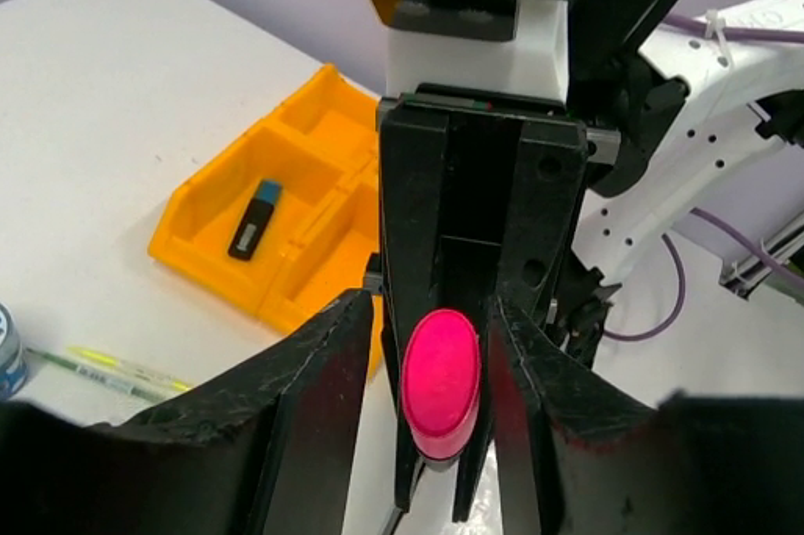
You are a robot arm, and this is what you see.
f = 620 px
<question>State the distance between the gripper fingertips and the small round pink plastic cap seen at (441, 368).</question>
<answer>Around 33 mm, I'd say.</answer>
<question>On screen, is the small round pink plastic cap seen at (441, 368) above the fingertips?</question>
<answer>No.</answer>
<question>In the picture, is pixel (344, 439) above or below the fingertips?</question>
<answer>Pixel (344, 439) appears below the fingertips in the picture.</answer>
